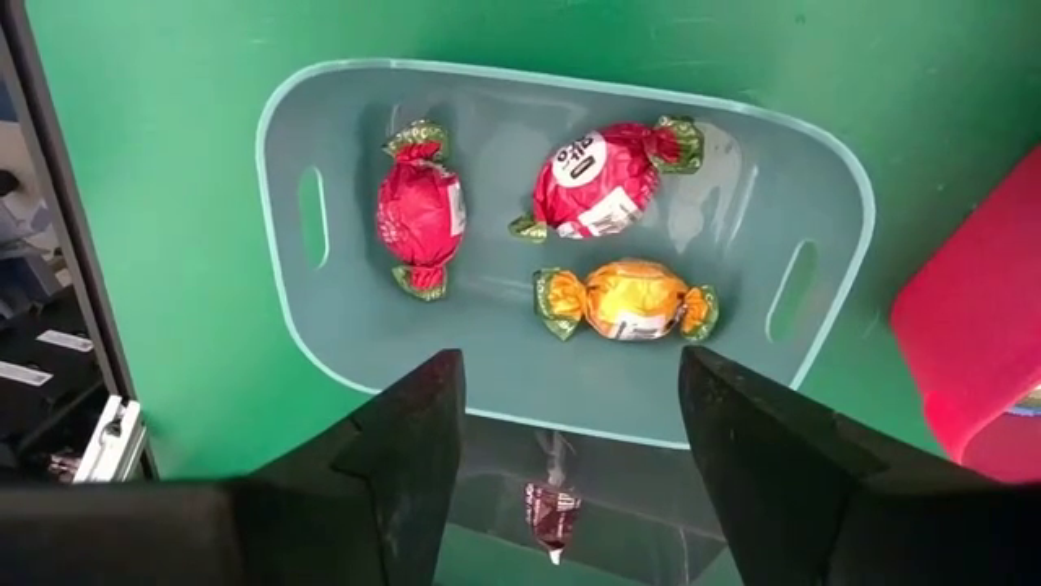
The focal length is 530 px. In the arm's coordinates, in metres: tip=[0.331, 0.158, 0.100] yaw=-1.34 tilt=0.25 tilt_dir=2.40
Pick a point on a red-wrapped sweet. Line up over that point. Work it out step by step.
Red-wrapped sweet: pixel (420, 209)
Where the gripper would land: (598, 239)
Offset right in the image ~ -0.060 m
Offset up in the image ~ 0.008 m
Image right, in the arm's axes = (cos(yaw), sin(yaw)) = (cos(-1.34), sin(-1.34)) = (0.229, -0.973)
Image up, in the arm's axes = (-sin(yaw), cos(yaw)) = (0.973, 0.229)
Move = offset right * image right + offset up * image up = -0.060 * (0.229, -0.973) + 0.008 * (0.973, 0.229) = (-0.006, 0.060) m
Goal = tip + move = (0.331, 0.158) + (-0.006, 0.060) = (0.325, 0.218) m
Distance to move = sqrt((-0.006)**2 + 0.060**2) = 0.060 m
Lined up before moving (within 0.02 m)? 0.060 >= 0.02, so no
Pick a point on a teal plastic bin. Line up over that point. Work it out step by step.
Teal plastic bin: pixel (757, 225)
Where the gripper would land: (598, 239)
Offset right in the image ~ 0.051 m
Offset up in the image ~ 0.004 m
Image right, in the arm's axes = (cos(yaw), sin(yaw)) = (cos(-1.34), sin(-1.34)) = (0.229, -0.973)
Image up, in the arm's axes = (-sin(yaw), cos(yaw)) = (0.973, 0.229)
Move = offset right * image right + offset up * image up = 0.051 * (0.229, -0.973) + 0.004 * (0.973, 0.229) = (0.016, -0.049) m
Goal = tip + move = (0.331, 0.158) + (0.016, -0.049) = (0.347, 0.109) m
Distance to move = sqrt(0.016**2 + (-0.049)**2) = 0.052 m
Lined up before moving (within 0.02 m)? 0.052 >= 0.02, so no
